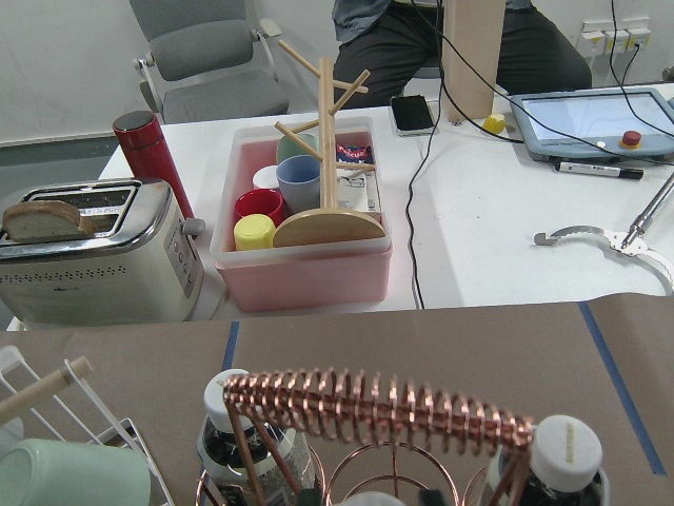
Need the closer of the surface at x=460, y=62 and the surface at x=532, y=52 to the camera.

The surface at x=460, y=62.

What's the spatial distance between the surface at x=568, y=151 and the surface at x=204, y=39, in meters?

Roughly 1.641 metres.

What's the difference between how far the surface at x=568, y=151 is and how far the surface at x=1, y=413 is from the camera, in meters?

Roughly 0.578 metres.

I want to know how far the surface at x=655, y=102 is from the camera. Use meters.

Roughly 0.983 metres.

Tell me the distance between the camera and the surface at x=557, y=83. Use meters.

Roughly 1.193 metres.

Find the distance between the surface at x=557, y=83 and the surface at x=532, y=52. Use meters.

Roughly 0.099 metres.

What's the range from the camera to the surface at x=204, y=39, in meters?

Roughly 2.018 metres.

